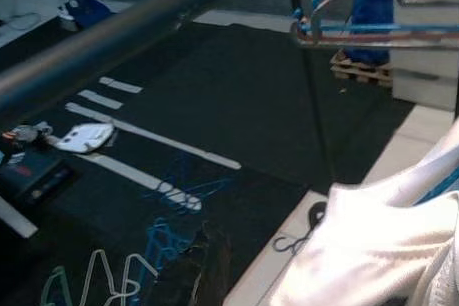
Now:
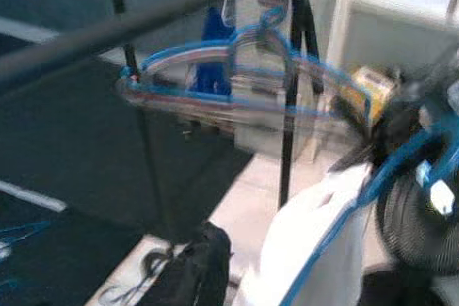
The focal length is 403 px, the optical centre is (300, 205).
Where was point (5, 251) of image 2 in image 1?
[198, 204]
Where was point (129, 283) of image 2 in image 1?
[297, 233]
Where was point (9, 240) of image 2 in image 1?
[201, 195]
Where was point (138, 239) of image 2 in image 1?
[302, 194]
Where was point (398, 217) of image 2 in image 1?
out of view
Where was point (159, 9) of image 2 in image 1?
out of view
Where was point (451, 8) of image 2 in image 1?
out of view
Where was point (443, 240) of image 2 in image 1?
out of view
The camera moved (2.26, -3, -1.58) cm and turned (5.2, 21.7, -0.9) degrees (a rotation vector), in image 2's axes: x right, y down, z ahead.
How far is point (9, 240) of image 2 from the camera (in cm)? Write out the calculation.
Match in image 1: (201, 195)
Lens distortion: small
Corrected for the turn = (201, 195) rotated by (-5.2, -21.7, 0.9) degrees = (12, 230)
Parallax in y = 230 - 240 = -10 px
Pixels from centre = 230 - 205 = 25 px
Depth = (focal length * move down - pixels from centre * move ahead) / parallax = (403 * (-3) - 25 * (-1.58)) / (-10) = (-1209 - (-39.5)) / (-10) = -1169.5 / (-10) = 117.0 cm
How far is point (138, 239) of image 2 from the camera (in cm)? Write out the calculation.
Match in image 1: (302, 194)
Lens distortion: small
Corrected for the turn = (302, 194) rotated by (-5.2, -21.7, 0.9) degrees = (142, 230)
Parallax in y = 230 - 239 = -9 px, too small to triangulate
Depth by eye: about 124.0 cm
